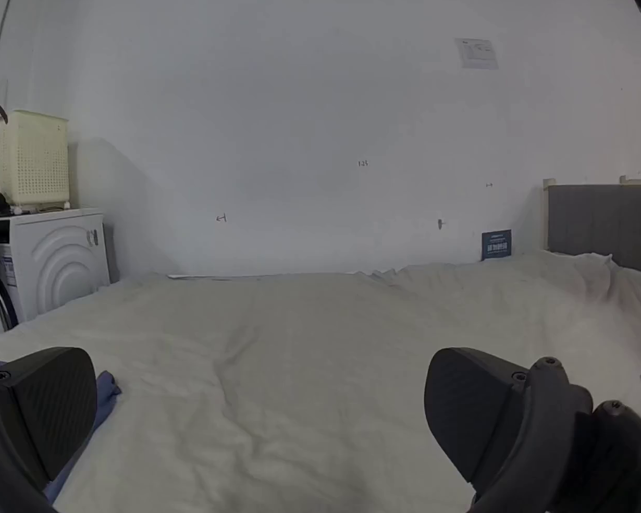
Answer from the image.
Say the depth of the point at column 190, row 307.
0.851 meters

The point at column 346, row 246 farther than the point at column 423, row 288 by?
0.325 meters

From this vantage point, how far off is the point at column 89, row 269?
1.056 meters

